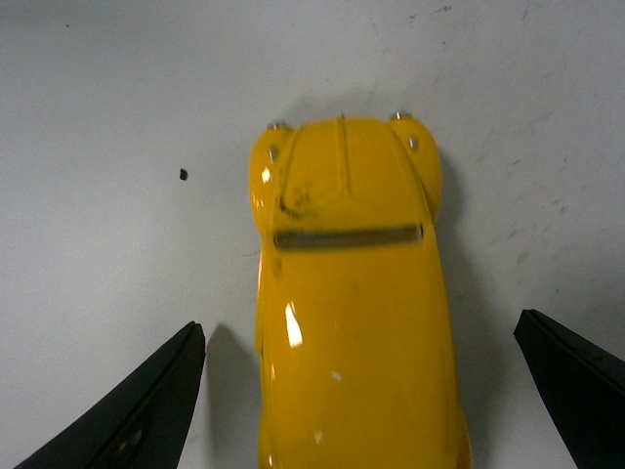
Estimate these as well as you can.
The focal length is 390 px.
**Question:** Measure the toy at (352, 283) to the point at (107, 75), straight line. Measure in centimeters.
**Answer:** 10.2 cm

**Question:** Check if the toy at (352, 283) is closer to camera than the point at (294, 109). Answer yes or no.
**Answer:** Yes

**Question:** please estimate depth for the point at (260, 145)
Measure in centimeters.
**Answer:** 9.9 cm

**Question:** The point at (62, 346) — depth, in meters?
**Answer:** 0.104 m

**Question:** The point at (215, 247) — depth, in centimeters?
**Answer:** 10.8 cm

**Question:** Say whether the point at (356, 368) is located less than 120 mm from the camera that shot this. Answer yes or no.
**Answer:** Yes

